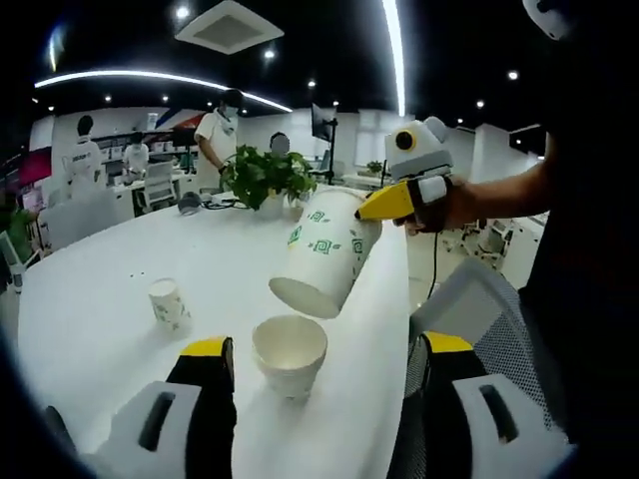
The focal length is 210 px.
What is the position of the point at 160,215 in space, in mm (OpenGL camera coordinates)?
(-825, 120, -822)

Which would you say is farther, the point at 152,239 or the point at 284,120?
the point at 284,120

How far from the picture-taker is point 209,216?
852 millimetres

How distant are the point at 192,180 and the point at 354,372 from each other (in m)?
3.364

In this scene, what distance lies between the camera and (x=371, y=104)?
4846mm

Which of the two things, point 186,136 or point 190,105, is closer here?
point 186,136

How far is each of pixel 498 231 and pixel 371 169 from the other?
114.02 inches

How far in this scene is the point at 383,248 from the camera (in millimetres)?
683

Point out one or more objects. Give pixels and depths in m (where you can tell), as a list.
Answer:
- small paper cup (168, 303): 0.236 m
- potted plant (264, 175): 0.723 m
- grey mesh chair (469, 300)
- upright paper cup (290, 351): 0.173 m
- white table (89, 328)

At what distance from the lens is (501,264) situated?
2174mm

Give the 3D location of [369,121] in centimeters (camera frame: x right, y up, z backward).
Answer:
(127.9, 330.9, -518.8)

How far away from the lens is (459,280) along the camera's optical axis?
1.018 ft

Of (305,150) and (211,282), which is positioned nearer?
(211,282)

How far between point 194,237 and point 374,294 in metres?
0.601

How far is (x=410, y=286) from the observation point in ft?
6.383

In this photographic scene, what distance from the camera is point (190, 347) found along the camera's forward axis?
0.259 ft

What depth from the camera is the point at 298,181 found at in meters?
0.800

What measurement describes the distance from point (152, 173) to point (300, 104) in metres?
4.772
